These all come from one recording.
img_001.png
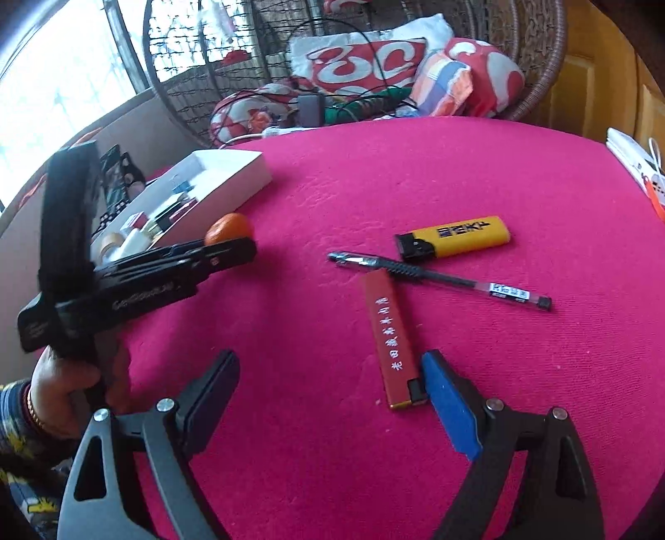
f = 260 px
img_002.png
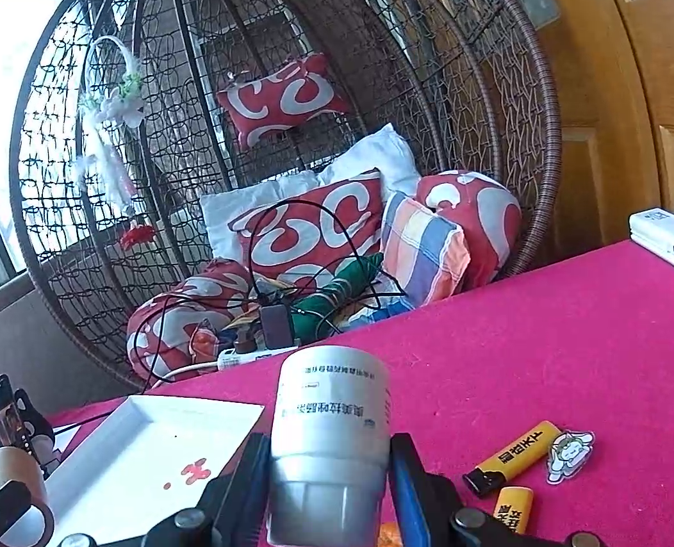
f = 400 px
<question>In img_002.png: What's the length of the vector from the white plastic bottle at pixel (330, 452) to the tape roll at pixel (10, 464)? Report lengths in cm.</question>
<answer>20.7 centimetres</answer>
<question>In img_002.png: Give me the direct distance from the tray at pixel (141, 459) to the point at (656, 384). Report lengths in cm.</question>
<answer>They're about 53.8 centimetres apart.</answer>
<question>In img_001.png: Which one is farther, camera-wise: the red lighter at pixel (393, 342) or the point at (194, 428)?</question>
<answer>It would be the red lighter at pixel (393, 342).</answer>
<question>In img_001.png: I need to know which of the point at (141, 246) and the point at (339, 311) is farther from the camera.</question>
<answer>My answer is the point at (141, 246).</answer>
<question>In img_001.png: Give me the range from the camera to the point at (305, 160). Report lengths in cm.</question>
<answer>It's 30.5 centimetres away.</answer>
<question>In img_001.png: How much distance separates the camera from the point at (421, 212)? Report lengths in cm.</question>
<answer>Close to 18.7 centimetres.</answer>
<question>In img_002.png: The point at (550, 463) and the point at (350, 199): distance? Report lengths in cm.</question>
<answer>About 77.6 centimetres.</answer>
